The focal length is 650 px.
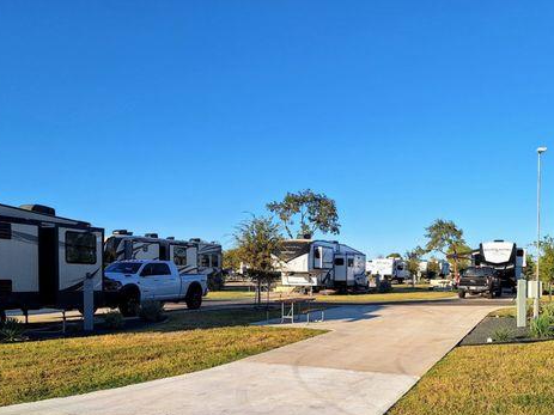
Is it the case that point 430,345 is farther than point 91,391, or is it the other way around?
point 430,345

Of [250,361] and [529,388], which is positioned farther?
[250,361]

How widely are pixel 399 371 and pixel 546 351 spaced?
3801 mm

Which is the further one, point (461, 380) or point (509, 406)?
point (461, 380)

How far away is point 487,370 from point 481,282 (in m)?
24.1

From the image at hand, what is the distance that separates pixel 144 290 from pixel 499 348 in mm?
11791

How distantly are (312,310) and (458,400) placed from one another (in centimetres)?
1434

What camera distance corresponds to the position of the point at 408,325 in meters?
17.5

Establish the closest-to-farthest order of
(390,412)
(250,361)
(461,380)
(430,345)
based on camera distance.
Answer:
1. (390,412)
2. (461,380)
3. (250,361)
4. (430,345)

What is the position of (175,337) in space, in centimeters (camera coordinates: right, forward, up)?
(-226, 1427, -290)

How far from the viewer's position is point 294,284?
34835mm

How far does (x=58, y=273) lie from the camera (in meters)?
17.1

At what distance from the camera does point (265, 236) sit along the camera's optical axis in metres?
22.2

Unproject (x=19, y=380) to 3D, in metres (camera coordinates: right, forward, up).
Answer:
(-3.77, 9.31, -2.54)

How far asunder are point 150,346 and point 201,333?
2.54m

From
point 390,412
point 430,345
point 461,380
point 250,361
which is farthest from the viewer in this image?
point 430,345

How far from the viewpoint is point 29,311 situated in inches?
669

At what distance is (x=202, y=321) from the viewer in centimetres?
1841

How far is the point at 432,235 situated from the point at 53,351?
63.0 meters

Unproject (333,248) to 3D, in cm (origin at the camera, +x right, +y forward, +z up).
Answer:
(316, 3670, -230)

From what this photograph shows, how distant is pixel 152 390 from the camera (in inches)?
351

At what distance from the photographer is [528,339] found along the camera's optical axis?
14401 mm

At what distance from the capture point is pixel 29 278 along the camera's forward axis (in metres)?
16.5
